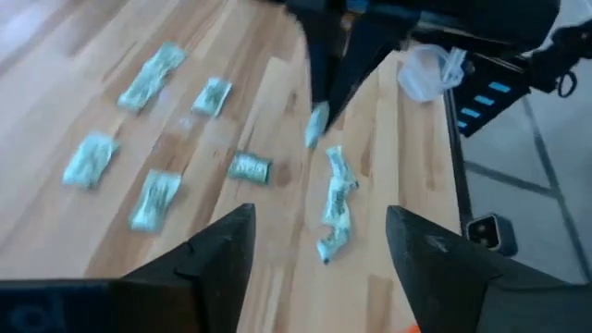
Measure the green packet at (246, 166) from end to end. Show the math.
True span ≈ 4.5 cm
Edge pixels: (231, 163), (269, 171)
Span in pixels = √((269 - 231)² + (171 - 163)²) = 39 px
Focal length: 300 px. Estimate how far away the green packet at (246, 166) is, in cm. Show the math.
Depth = focal length · true span / span in pixels = 300 · 4.5 / 39 = 34.6 cm
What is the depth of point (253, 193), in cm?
34.1
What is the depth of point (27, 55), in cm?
34.6
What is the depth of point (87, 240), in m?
0.271
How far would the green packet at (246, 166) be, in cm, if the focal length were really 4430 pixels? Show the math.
Depth = focal length · true span / span in pixels = 4430 · 4.5 / 39 = 511.2 cm
